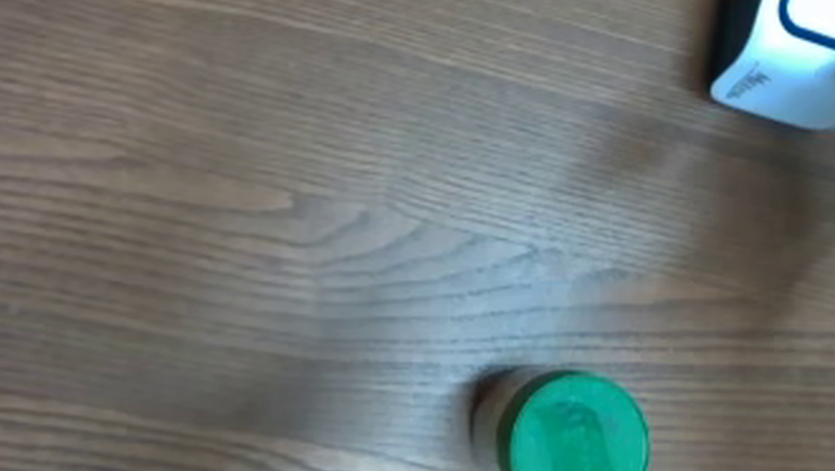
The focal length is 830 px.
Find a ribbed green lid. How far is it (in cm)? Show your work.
Location: (573, 429)
Edges: (499, 446), (649, 446)
Size in pixels = 649 - 499 = 150 px
Real size ~ 6.8 cm
Depth = focal length * real size / size in pixels = 830 * 6.8 / 150 = 37.6 cm
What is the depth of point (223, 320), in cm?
41.3
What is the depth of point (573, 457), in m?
0.36
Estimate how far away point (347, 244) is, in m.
0.43
